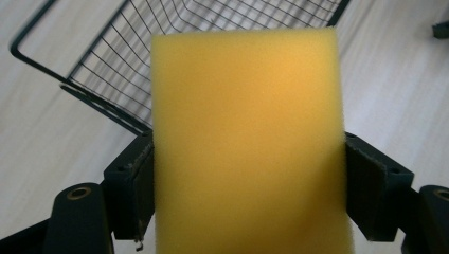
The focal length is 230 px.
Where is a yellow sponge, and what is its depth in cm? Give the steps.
Location: (250, 177)
Opposite edges: (154, 145), (343, 140)
Size in pixels = √((343 - 154)² + (145 - 140)²) = 189 px
Real size ≈ 6.7 cm
Depth = focal length · real size / size in pixels = 230 · 6.7 / 189 = 8.2 cm
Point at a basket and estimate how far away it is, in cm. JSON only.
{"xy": [108, 82], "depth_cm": 24.3}
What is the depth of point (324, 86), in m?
0.081
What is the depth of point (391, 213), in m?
0.068
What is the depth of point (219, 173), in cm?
7.8
